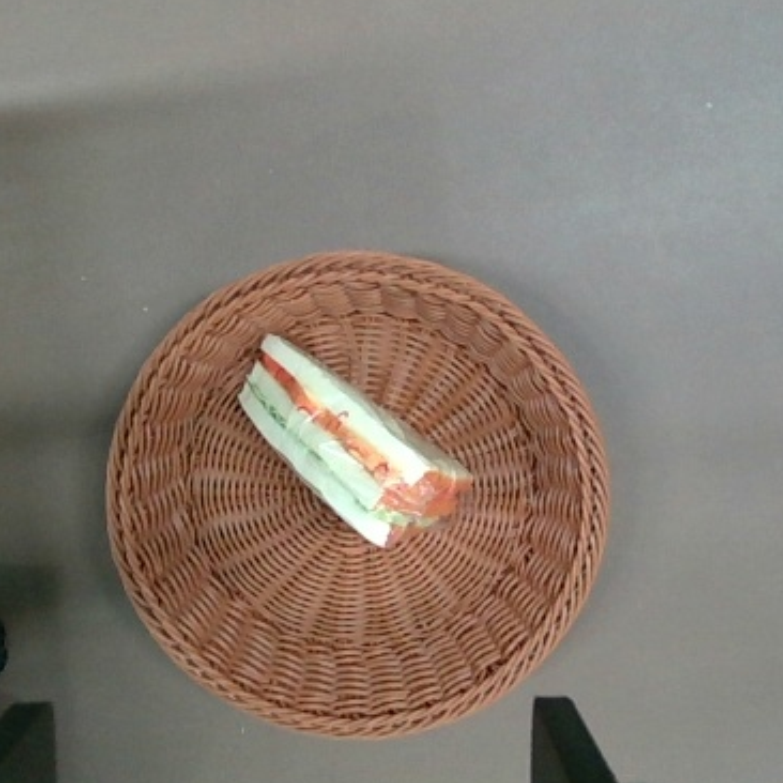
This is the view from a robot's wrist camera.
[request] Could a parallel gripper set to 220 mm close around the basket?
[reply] No
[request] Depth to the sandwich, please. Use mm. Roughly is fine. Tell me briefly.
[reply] 425 mm from the camera.
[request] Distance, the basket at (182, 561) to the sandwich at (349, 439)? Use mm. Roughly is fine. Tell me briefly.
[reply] Roughly 164 mm in a straight line.
